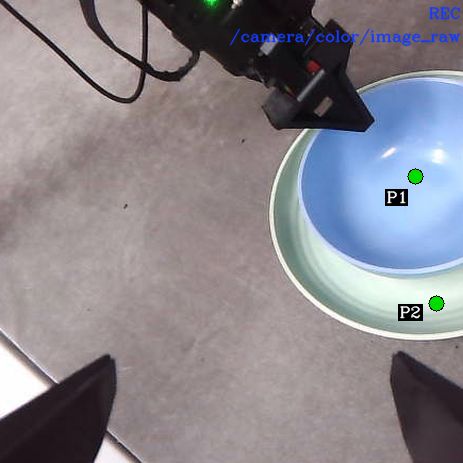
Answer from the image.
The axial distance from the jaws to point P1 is 24.7 centimeters.
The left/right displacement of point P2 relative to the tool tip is 11.8 centimeters to the right.
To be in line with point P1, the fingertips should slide 11.9 centimeters to the right.
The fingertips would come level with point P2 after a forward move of 17.4 centimeters.
